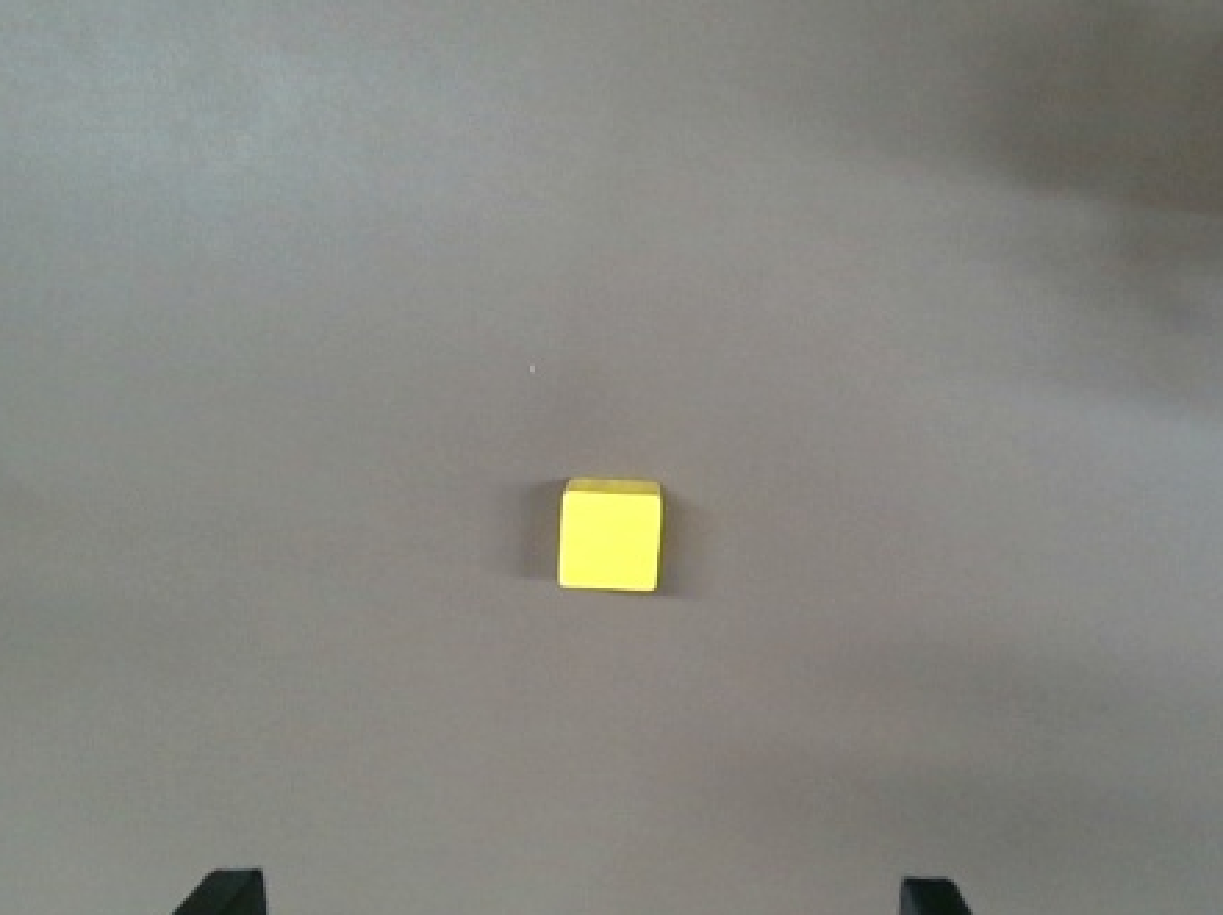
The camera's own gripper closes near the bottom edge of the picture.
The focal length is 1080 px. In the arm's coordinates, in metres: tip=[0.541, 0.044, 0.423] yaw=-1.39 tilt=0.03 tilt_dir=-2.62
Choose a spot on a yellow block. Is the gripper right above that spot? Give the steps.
Yellow block: at (611, 517)
Spot straight below the gripper: (628, 527)
Offset right in the image ≈ -0.008 m
Offset up in the image ≈ 0.006 m
Image right, in the arm's axes = (cos(yaw), sin(yaw)) = (cos(-1.39), sin(-1.39)) = (0.180, -0.984)
Image up, in the arm's axes = (-sin(yaw), cos(yaw)) = (0.984, 0.180)
Move = offset right × image right + offset up × image up = -0.008 × (0.180, -0.984) + 0.006 × (0.984, 0.180) = (0.004, 0.009) m
New position = tip + move = (0.541, 0.044) + (0.004, 0.009) = (0.545, 0.053) m
Distance to move = √(0.004² + 0.009²) = 0.010 m
Lined up (within 0.02 m)? 0.010 < 0.02, so yes
